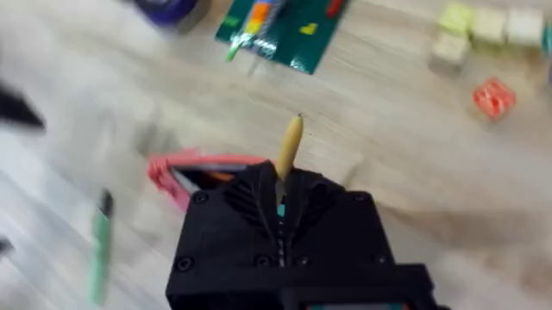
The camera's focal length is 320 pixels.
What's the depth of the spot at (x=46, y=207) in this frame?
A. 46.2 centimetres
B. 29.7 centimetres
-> A
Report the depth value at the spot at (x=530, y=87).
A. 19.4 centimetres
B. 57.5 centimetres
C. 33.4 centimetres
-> C
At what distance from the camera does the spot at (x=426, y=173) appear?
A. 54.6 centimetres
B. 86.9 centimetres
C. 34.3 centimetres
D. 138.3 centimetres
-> C
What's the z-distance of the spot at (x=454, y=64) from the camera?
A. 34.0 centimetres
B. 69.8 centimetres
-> A
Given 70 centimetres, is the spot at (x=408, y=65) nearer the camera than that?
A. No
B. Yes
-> B
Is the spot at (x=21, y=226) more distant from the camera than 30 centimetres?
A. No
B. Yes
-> B
